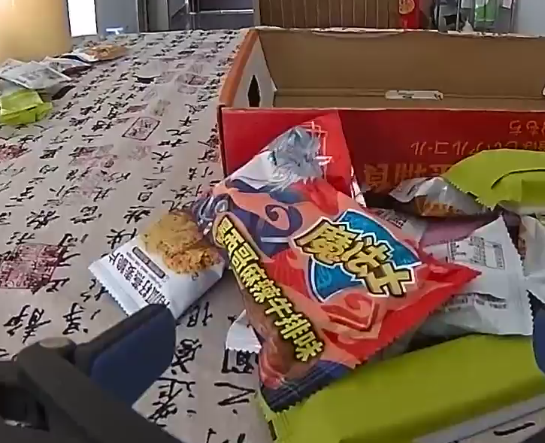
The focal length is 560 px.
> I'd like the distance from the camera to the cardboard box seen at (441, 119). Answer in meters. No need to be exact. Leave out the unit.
0.32
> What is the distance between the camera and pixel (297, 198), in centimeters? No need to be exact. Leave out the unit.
27
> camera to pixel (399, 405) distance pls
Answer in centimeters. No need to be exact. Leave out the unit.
20
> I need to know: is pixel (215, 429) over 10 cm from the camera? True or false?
True.
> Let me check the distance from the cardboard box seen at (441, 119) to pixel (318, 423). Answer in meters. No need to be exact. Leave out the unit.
0.20
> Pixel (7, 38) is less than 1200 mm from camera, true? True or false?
True.
